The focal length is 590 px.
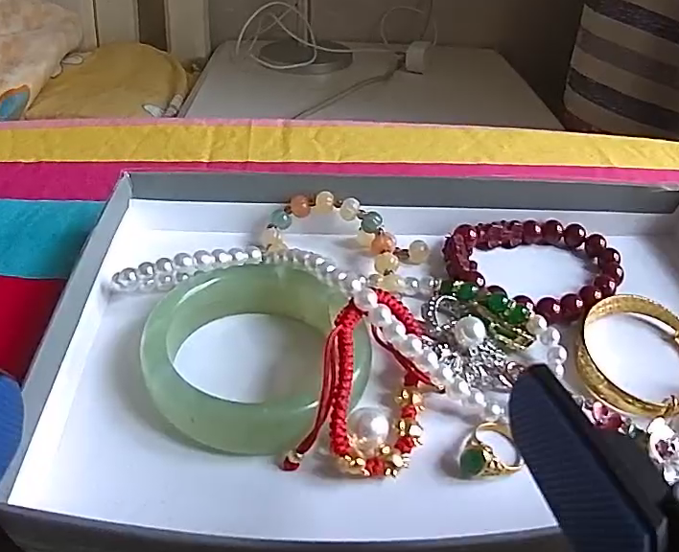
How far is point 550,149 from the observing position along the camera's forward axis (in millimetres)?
369

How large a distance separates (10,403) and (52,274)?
163 mm

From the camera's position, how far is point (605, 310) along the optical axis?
0.771 ft

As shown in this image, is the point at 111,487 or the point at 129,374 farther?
the point at 129,374

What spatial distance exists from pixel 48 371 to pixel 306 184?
0.471 ft

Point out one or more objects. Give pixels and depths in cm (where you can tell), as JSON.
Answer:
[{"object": "pale green jade bangle", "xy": [207, 418]}, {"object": "gold bangle", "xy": [639, 370]}, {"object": "pearl string", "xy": [212, 262]}, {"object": "green-stone ring", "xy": [490, 456]}, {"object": "white nightstand", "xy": [365, 82], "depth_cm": 81.8}, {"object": "grey tray", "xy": [269, 547], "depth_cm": 13.0}]

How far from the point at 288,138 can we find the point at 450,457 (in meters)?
0.23

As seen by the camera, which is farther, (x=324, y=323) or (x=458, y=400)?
(x=324, y=323)

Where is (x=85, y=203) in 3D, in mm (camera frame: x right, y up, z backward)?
(-133, 37, -289)

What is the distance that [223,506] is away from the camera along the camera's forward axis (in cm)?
16.6

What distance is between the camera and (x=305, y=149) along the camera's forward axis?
1.141ft

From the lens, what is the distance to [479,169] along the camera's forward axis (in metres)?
0.34

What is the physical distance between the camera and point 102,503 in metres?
0.16

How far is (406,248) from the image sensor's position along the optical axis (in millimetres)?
272

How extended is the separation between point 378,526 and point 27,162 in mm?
290

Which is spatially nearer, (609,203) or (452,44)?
(609,203)

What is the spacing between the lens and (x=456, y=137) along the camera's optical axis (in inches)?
14.56

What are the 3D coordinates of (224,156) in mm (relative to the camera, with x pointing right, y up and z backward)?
(-67, 70, -336)
